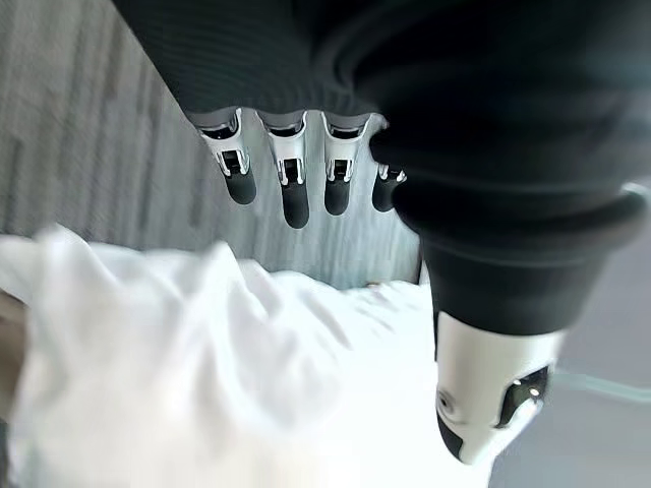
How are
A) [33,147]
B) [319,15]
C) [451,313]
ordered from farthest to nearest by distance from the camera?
[33,147] → [451,313] → [319,15]

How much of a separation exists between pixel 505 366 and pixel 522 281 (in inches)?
0.90

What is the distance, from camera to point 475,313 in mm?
68

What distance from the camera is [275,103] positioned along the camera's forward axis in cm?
8.5

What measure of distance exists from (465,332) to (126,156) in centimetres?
62.8

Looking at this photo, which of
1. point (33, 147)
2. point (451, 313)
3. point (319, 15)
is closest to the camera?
point (319, 15)

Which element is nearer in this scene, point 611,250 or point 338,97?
point 611,250

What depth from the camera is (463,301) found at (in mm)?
68

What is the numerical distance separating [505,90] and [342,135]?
10.8 cm

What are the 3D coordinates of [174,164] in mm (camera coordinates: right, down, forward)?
(-286, -178, 578)

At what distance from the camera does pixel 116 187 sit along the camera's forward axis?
53.6cm

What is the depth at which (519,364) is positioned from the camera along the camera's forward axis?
0.069 m

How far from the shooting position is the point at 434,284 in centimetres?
7.3

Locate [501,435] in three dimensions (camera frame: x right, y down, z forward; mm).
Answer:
(43, 44, 82)

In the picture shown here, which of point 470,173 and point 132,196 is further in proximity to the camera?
point 132,196

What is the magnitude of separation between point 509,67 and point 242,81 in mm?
61

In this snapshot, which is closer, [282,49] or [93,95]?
[282,49]

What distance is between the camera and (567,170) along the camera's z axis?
47 millimetres

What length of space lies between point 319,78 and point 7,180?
2.013ft

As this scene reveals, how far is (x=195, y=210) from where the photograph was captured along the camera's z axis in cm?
61.3

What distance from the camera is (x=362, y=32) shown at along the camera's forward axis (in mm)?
51

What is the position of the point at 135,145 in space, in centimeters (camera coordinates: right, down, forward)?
(-33.2, -19.7, 54.0)
